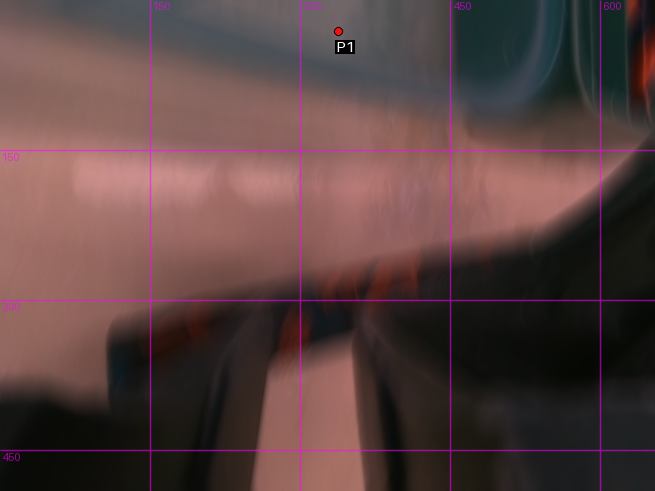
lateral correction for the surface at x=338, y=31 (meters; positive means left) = -0.01
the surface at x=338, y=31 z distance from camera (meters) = 0.23
